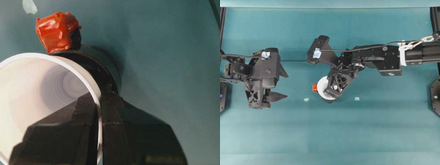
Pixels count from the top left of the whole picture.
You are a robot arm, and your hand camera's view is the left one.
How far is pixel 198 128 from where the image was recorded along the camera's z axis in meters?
0.240

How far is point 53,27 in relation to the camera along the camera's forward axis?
0.161 meters

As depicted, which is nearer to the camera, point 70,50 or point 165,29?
point 70,50

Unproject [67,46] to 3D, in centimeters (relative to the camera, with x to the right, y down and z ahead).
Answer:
(-3.0, -2.6, 17.0)

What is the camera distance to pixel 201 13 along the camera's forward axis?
21.1 centimetres

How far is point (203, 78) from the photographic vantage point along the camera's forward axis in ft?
0.742

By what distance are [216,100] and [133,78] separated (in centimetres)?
8.5

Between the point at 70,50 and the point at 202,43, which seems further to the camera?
the point at 202,43

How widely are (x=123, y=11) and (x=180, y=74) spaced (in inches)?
3.16

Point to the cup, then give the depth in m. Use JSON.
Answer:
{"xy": [31, 91], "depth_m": 0.159}

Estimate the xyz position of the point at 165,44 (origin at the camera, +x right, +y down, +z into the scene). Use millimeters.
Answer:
(52, -36, 221)

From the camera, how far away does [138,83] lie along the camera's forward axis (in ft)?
0.765

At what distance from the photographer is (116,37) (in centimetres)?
22.4

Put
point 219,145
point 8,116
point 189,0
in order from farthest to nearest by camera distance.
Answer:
point 219,145
point 189,0
point 8,116

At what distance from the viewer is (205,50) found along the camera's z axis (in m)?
0.219

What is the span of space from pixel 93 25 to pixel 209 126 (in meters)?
0.154

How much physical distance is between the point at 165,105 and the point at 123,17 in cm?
9.5

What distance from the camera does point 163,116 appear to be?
0.786 ft
